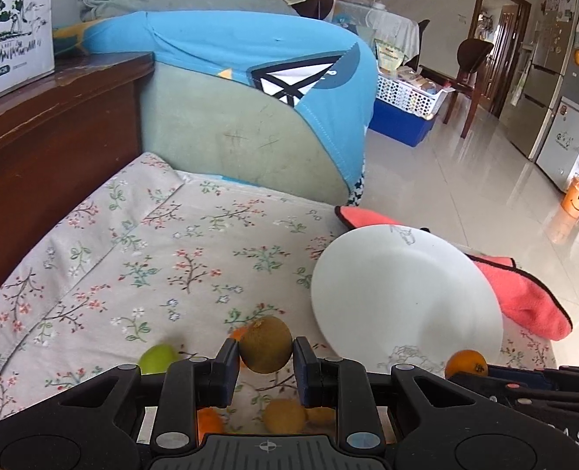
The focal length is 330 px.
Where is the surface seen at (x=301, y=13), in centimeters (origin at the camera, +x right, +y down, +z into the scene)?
(8.9, -131.9, 161.1)

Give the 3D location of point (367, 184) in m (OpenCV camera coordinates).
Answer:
(0.301, -0.198, 1.237)

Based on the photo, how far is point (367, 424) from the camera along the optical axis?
0.063m

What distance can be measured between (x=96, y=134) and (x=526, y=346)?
1.839 ft

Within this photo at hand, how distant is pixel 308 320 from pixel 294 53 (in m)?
0.298

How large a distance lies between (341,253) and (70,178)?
304mm

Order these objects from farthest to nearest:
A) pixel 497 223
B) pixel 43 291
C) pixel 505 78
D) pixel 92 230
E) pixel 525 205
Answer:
pixel 505 78
pixel 525 205
pixel 497 223
pixel 92 230
pixel 43 291

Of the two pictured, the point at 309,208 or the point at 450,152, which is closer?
the point at 309,208

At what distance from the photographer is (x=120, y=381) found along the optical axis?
0.077 meters

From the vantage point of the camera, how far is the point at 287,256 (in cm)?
34.8

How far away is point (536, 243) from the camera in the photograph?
3.863 feet

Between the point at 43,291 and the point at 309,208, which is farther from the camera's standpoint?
the point at 309,208

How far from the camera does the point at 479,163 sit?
1796 mm

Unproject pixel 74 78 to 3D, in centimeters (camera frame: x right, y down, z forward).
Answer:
(-20.3, -15.9, 23.9)

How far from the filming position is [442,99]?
151.3 centimetres

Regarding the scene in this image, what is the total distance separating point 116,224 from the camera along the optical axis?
32.9 centimetres

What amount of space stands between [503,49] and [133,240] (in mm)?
5428

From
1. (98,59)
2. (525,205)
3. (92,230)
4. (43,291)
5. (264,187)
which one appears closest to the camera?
(43,291)

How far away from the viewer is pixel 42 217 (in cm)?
25.9

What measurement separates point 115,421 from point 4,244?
26.6cm

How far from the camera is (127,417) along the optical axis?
6.7cm

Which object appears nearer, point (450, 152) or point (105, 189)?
point (105, 189)

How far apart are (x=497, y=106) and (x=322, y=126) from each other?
15.250 ft
